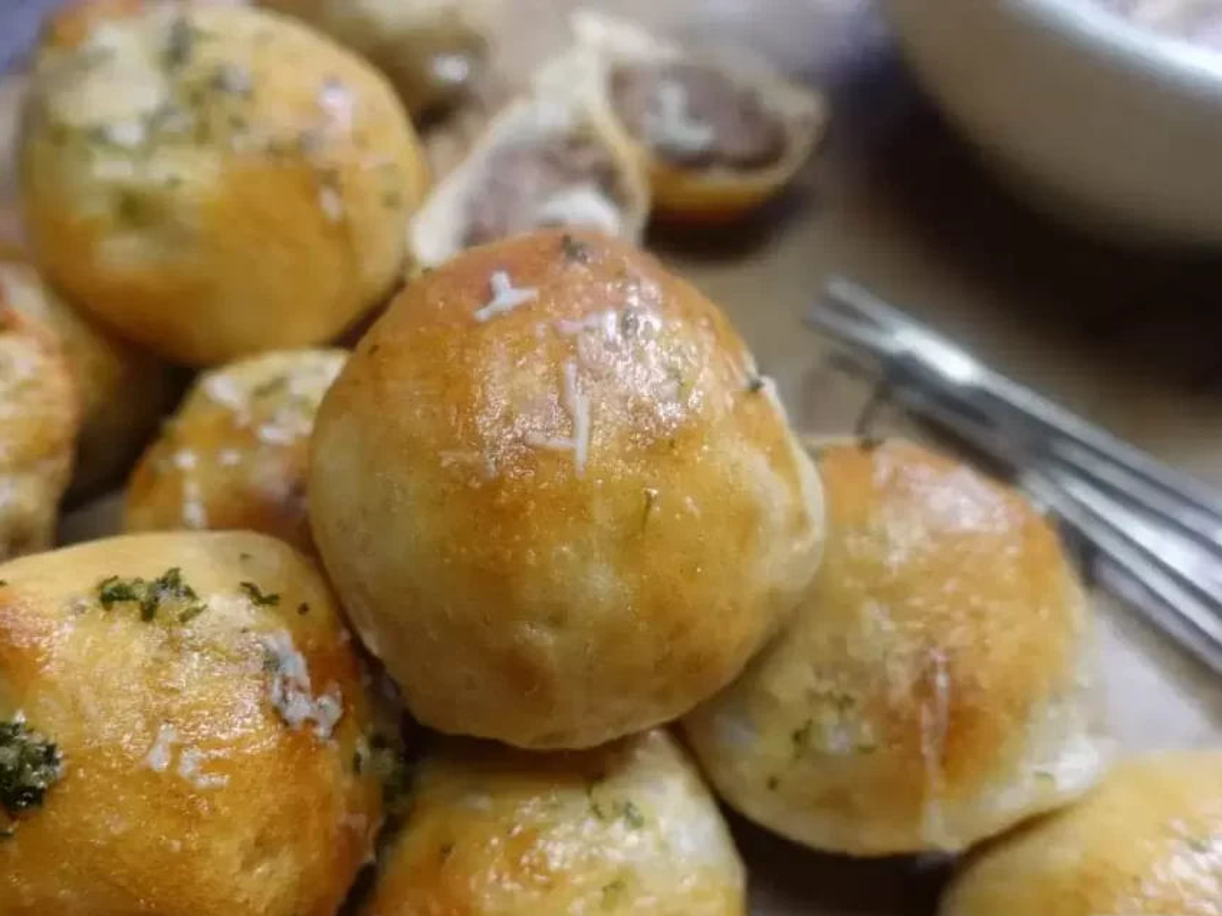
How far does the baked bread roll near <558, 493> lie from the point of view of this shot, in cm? It's about 19.3 centimeters away.
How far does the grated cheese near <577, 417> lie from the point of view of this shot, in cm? It's about 19.5 centimeters away.
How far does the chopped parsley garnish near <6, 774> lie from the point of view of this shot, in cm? It's about 18.4 centimeters away.
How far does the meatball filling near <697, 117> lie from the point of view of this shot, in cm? It's about 30.8 centimeters away.
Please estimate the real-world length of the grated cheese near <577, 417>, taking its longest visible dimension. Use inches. Around 0.5 inches, longest side.
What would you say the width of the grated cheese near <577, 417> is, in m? My estimate is 0.002 meters.
